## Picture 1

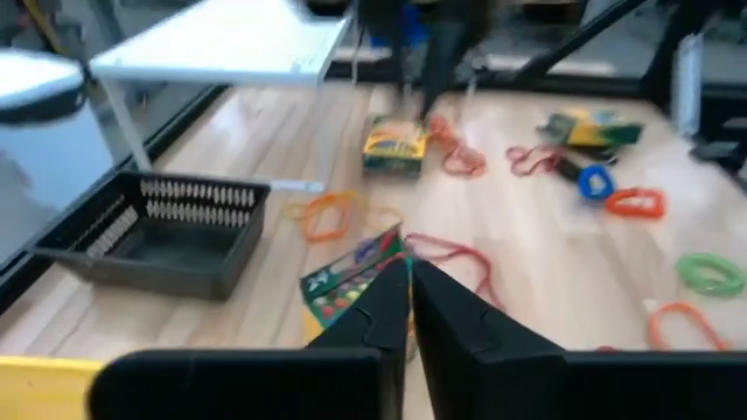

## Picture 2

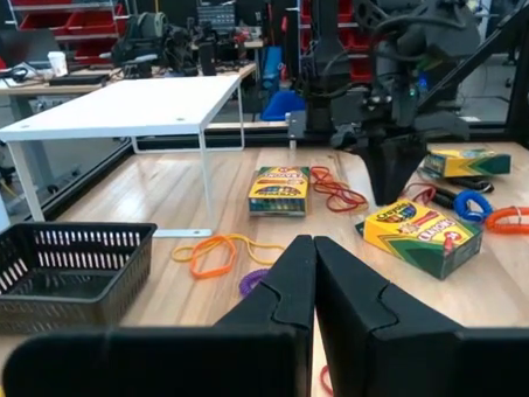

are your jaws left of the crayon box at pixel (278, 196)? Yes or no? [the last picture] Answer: no
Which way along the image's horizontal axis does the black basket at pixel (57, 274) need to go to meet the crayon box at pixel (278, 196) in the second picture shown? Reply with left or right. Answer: right
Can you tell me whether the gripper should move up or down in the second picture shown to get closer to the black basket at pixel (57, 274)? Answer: down
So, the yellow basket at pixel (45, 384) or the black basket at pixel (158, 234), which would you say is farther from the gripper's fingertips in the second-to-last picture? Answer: the black basket
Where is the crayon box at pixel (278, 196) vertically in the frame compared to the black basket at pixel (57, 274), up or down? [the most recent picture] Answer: up
